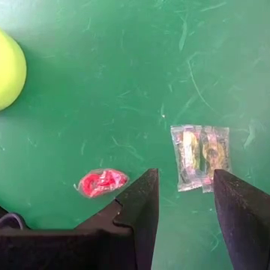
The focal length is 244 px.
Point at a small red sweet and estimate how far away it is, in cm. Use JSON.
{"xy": [101, 182], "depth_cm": 28.5}
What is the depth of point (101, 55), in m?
0.304
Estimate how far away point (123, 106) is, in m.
0.300
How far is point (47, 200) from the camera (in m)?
0.309
